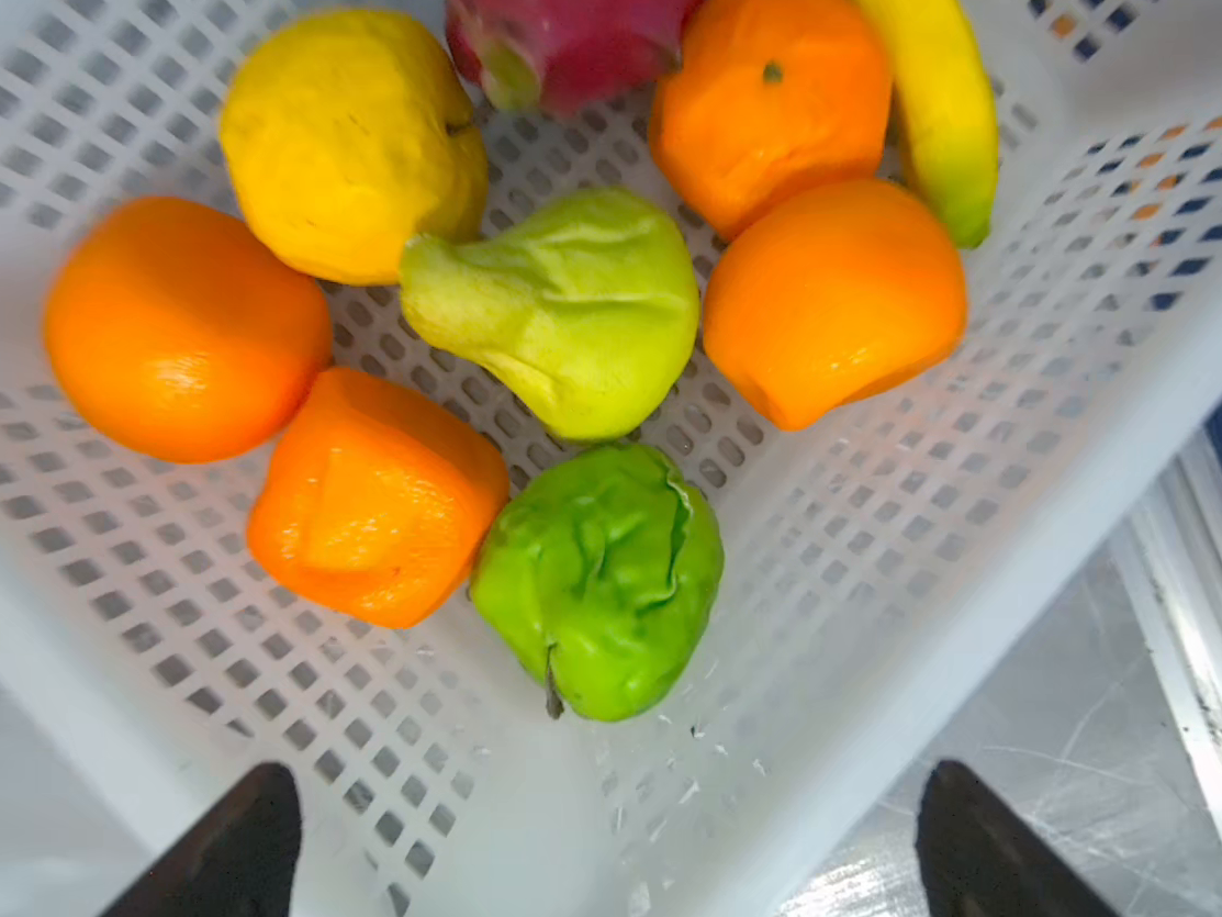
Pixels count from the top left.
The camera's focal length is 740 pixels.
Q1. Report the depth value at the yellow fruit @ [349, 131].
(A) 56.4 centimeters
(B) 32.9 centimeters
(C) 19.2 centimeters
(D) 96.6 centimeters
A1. C

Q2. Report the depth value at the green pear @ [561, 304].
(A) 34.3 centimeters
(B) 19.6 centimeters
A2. B

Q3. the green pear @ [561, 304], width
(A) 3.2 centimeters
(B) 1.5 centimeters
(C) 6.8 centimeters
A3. C

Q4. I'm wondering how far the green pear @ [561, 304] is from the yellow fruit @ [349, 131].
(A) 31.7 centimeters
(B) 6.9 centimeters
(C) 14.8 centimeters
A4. B

